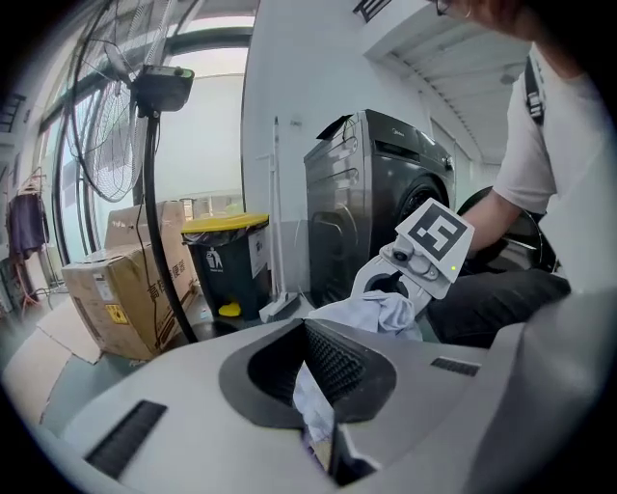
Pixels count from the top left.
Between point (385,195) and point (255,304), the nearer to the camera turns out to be point (385,195).
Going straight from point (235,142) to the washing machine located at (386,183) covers 1.22 metres.
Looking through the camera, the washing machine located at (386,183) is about 0.34 metres away.
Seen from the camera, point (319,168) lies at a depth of 0.56 metres.
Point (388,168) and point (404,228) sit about 0.26 metres from each other.
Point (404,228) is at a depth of 0.16 metres.
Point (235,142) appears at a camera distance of 0.97 metres.
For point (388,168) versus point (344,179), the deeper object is point (344,179).
